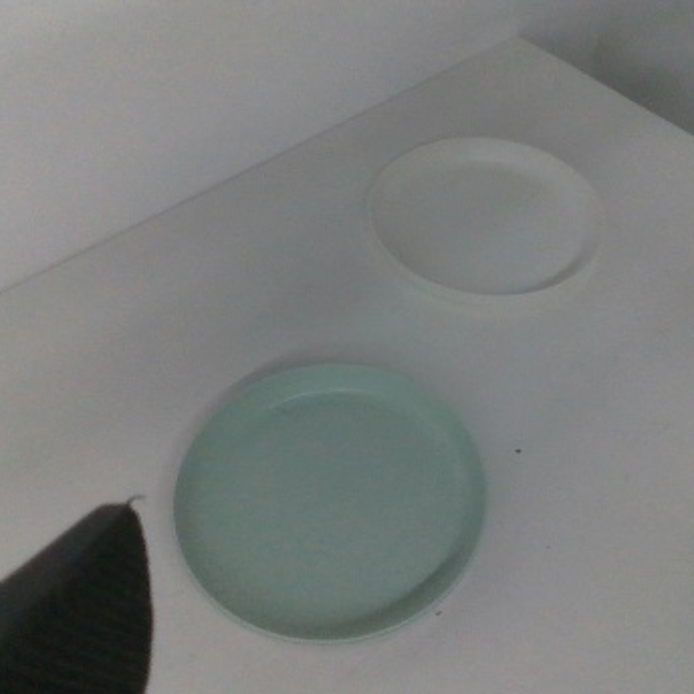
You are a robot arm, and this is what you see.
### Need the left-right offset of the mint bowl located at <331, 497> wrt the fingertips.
44mm left

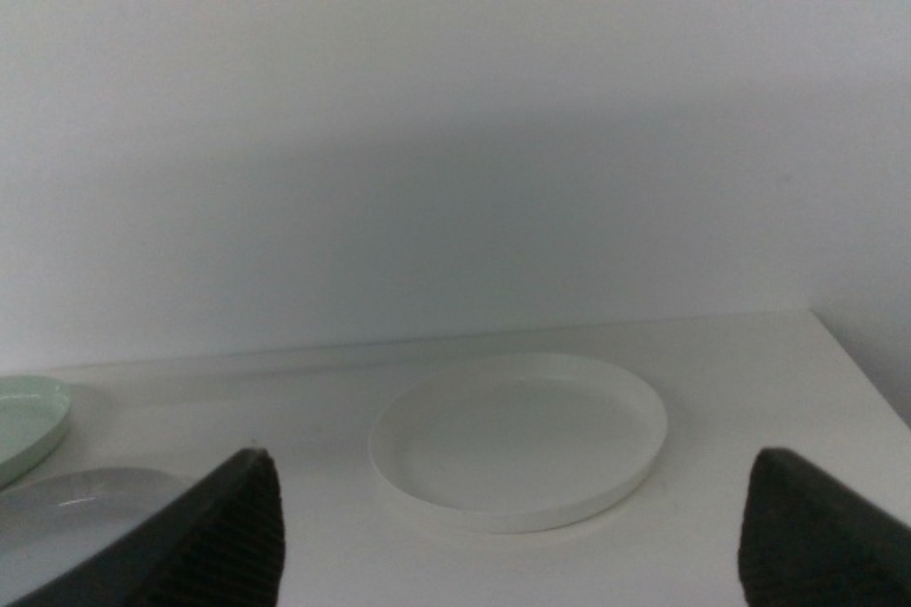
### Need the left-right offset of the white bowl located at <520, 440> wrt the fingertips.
25mm right

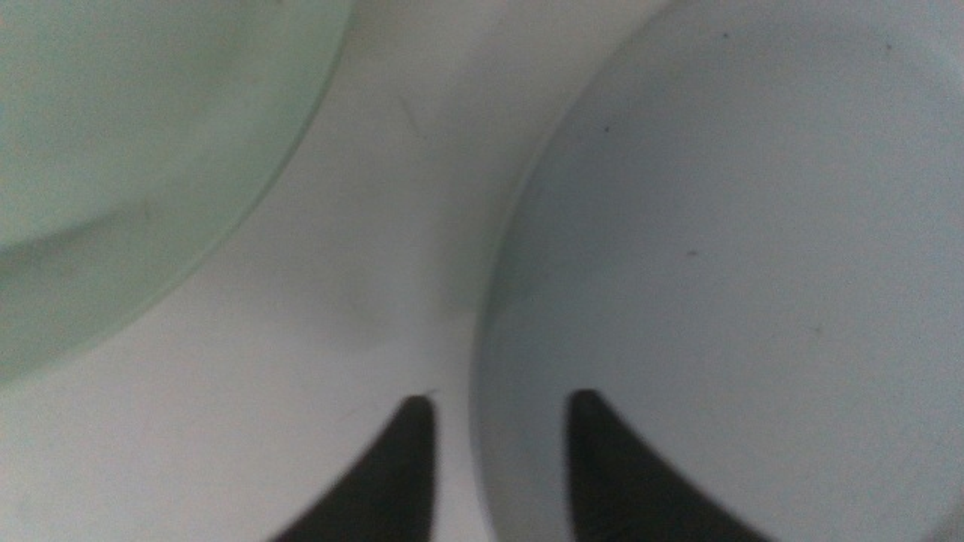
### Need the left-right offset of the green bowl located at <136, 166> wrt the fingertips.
69mm left

